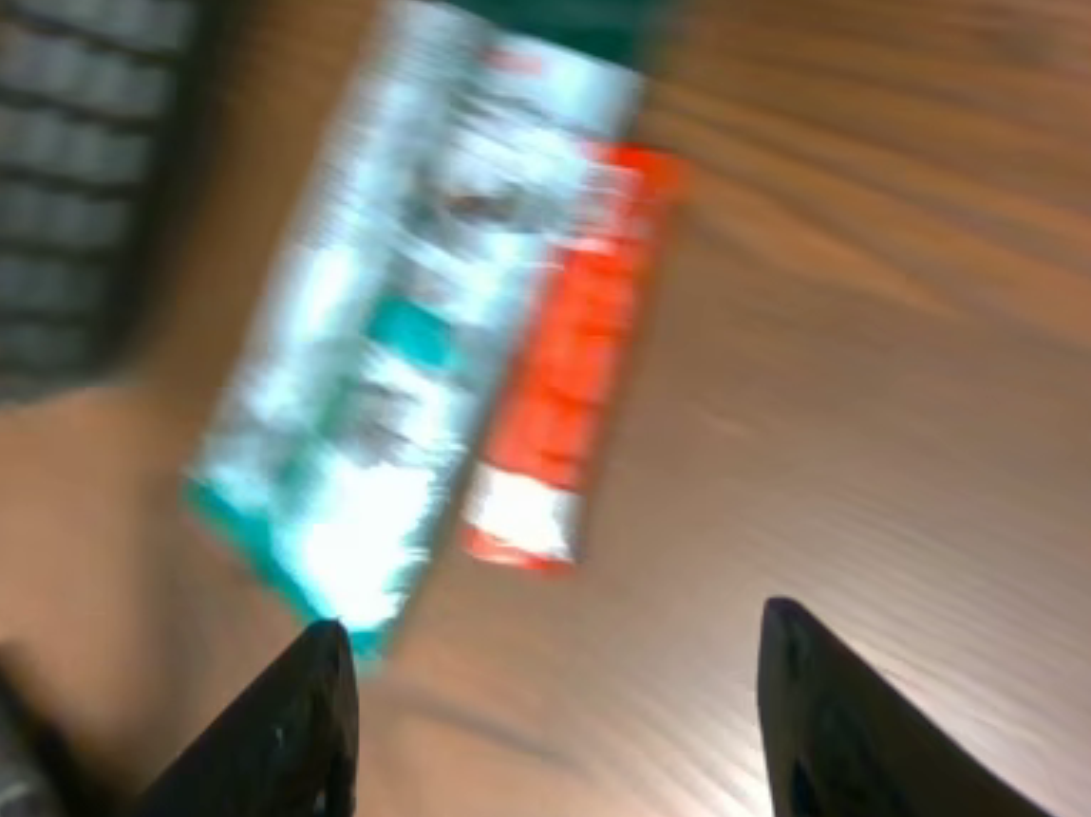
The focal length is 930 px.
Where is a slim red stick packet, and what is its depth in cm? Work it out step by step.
Position in the image: (551, 414)
Edge pixels: (510, 563), (630, 147)
Span in the image = sqrt((630 - 510)**2 + (563 - 147)**2) = 433 px
Physical span ~ 15.5 cm
Depth = focal length * physical span / span in the image = 930 * 15.5 / 433 = 33.3 cm
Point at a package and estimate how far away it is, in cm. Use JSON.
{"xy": [334, 456], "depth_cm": 39.2}
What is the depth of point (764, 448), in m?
0.284
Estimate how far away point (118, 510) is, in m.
0.536
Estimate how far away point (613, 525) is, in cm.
31.6
